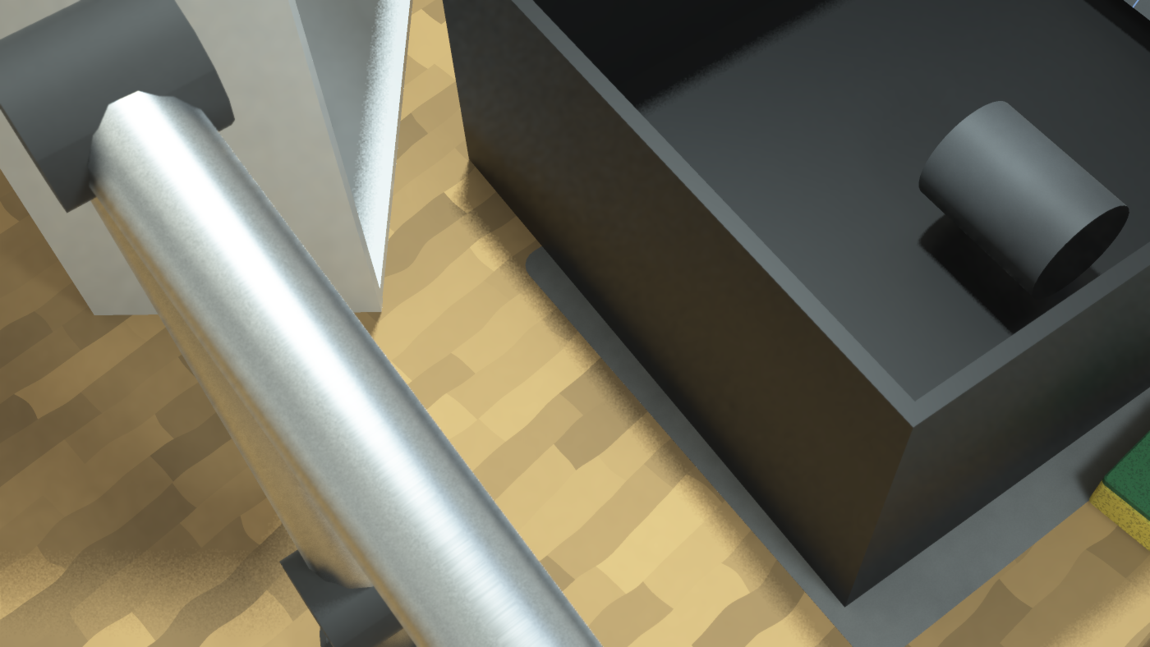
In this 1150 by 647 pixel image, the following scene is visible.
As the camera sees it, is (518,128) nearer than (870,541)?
No

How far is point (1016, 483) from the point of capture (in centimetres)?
79.3

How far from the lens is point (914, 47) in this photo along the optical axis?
974 mm

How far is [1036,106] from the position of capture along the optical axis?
94.0cm

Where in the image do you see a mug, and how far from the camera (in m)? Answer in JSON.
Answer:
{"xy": [1022, 199], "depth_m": 0.789}

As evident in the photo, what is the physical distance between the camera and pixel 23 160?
29.31 inches

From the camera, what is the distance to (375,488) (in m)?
0.413

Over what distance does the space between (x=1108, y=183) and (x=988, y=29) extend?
0.154 meters

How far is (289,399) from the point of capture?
42.2 cm

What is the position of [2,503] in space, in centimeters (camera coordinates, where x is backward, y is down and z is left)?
(-81.2, 10.9, 34.7)

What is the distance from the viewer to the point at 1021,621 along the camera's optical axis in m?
0.749

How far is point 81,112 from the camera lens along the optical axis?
44.2 centimetres

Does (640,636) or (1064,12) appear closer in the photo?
(640,636)

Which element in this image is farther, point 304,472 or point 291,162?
point 291,162

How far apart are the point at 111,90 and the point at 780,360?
34.3 cm

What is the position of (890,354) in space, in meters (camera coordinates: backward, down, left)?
(-0.839, 0.019, -0.197)

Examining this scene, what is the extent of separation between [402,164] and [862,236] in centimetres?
31.9

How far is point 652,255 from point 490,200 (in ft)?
0.719
